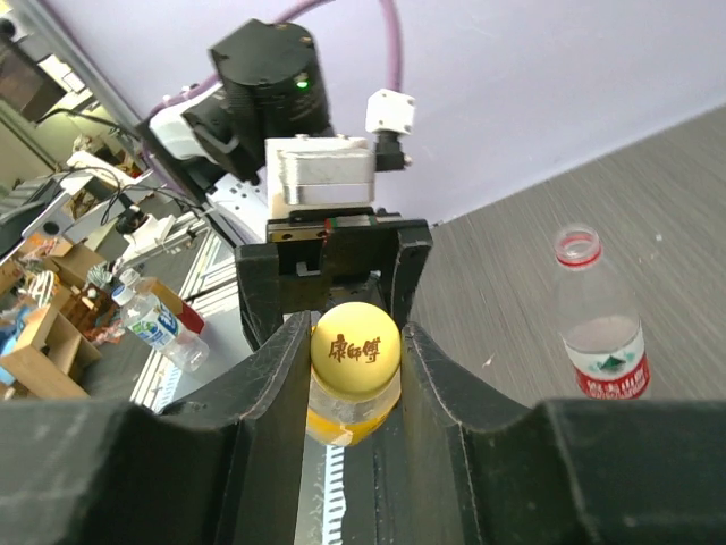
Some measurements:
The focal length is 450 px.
From where the picture was taken, the point at column 44, row 275 is about 318.1 cm away.
In camera coordinates, the point at column 174, row 82 has a depth of 69.5 cm.
Looking through the camera, the point at column 334, row 268 is about 28.5 cm away.
Between the point at column 75, row 350 and the point at column 458, row 169, the one more in the foreground is the point at column 458, row 169.
